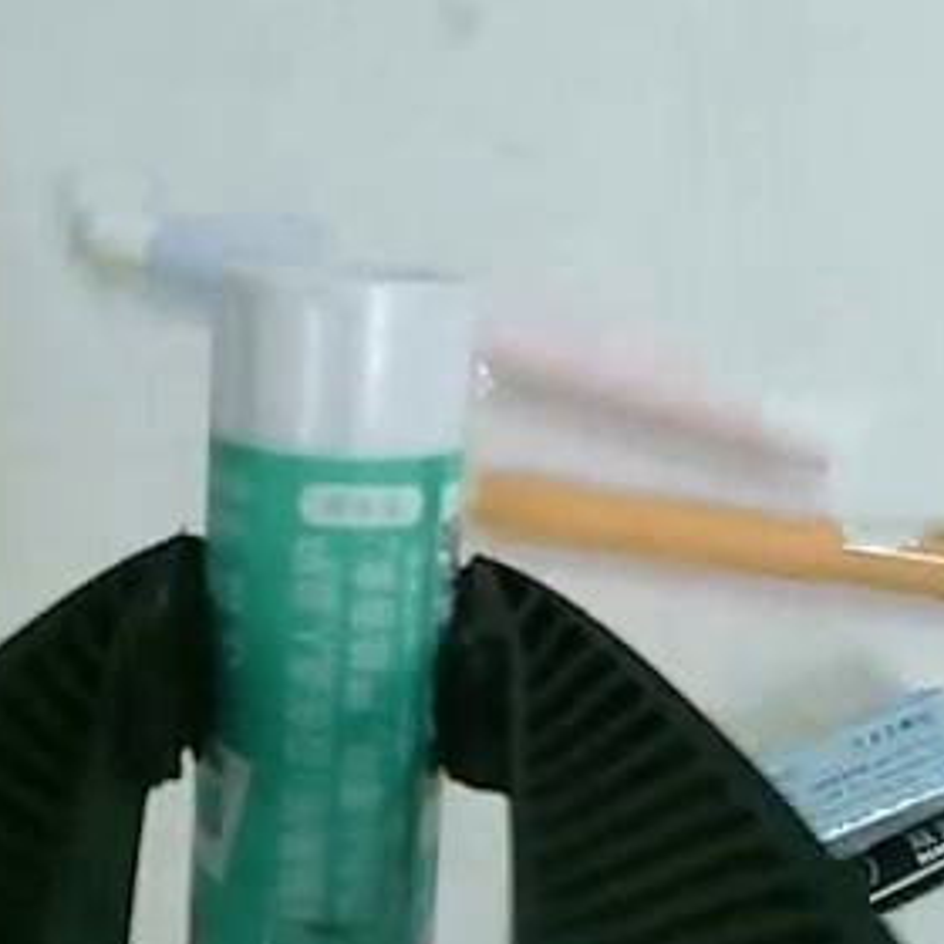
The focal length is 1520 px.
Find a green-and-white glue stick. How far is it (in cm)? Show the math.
Location: (332, 682)
Edges: (222, 679), (434, 686)
Size in pixels = √((434 - 222)² + (686 - 679)²) = 212 px
Real size ≈ 1.8 cm
Depth = focal length · real size / size in pixels = 1520 · 1.8 / 212 = 12.9 cm
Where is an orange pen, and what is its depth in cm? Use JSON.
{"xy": [871, 551], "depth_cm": 27.2}
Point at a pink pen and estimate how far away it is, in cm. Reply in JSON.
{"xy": [652, 392], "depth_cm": 28.0}
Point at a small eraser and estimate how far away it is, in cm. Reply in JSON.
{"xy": [871, 760], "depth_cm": 26.1}
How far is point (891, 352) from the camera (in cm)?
28.5
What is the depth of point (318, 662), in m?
0.128
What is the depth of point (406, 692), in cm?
13.0
